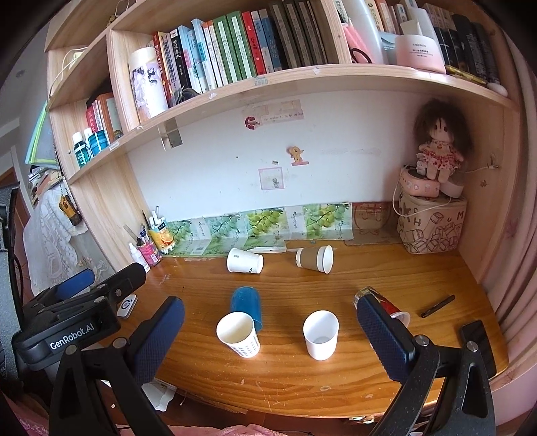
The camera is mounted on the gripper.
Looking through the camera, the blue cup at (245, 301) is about 42.7cm away.
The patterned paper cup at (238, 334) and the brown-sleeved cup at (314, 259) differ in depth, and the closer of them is the patterned paper cup.
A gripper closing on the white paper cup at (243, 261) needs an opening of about 6.3cm.
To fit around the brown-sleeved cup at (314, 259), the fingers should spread 5.9cm.
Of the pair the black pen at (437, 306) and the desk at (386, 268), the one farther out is the desk.
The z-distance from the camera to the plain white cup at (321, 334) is 32.8cm.
